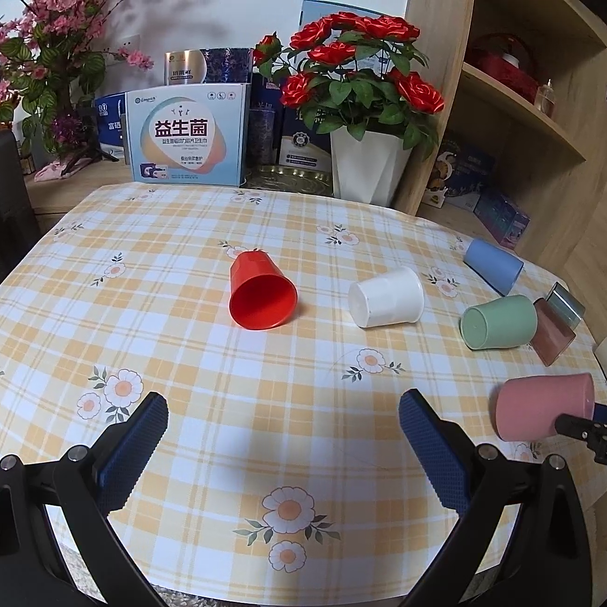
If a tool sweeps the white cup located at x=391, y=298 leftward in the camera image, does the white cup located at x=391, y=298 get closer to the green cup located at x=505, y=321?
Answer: No
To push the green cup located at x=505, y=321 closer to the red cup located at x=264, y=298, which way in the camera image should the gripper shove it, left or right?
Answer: Left
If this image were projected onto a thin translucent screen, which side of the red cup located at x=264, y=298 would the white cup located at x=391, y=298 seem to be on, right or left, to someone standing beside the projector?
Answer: Right
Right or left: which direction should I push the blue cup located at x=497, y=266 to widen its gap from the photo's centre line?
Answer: Right
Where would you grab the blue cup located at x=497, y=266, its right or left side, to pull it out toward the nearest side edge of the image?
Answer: Right
